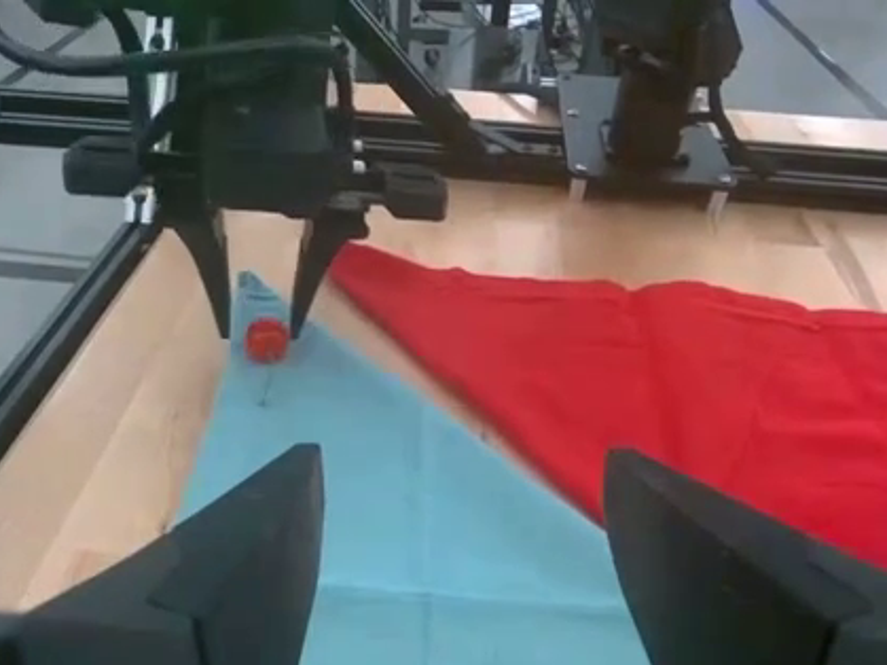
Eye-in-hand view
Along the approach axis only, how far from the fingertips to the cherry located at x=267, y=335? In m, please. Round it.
0.26

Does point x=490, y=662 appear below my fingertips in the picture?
yes

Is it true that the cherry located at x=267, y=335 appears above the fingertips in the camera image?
yes

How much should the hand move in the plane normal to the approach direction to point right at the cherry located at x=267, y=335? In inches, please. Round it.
3 left, then 2 down

